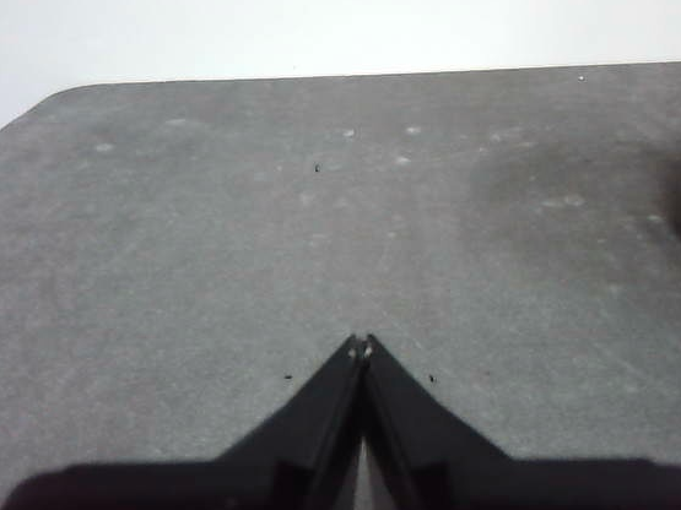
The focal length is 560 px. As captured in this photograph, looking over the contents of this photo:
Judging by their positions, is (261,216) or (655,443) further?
(261,216)

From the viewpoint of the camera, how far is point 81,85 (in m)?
0.73

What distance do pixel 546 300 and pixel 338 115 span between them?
0.34 metres

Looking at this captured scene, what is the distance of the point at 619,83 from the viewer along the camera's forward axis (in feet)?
2.07

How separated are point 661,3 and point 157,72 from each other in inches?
25.11

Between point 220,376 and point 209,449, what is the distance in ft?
0.14

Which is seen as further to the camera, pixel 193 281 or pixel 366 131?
pixel 366 131

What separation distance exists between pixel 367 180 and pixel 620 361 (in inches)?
9.74

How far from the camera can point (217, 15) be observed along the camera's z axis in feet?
2.24

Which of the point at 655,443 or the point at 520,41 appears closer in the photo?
the point at 655,443

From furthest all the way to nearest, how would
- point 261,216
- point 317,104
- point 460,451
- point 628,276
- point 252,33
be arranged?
1. point 252,33
2. point 317,104
3. point 261,216
4. point 628,276
5. point 460,451

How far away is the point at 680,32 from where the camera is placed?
0.69 meters

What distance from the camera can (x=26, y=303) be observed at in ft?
1.14

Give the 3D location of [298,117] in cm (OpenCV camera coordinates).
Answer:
(-4.5, -14.9, 59.7)

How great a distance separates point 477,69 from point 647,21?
0.702ft

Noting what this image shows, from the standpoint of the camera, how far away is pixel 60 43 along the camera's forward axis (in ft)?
2.31

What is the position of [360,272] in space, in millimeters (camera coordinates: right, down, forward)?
(13, 11, 356)

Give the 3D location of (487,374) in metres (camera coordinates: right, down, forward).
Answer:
(0.074, 0.060, 0.278)

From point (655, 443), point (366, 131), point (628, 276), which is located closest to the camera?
point (655, 443)

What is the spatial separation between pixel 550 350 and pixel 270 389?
0.477ft

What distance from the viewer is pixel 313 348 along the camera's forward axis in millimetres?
301

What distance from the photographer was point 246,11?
67.9 cm

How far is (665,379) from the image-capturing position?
26.8cm
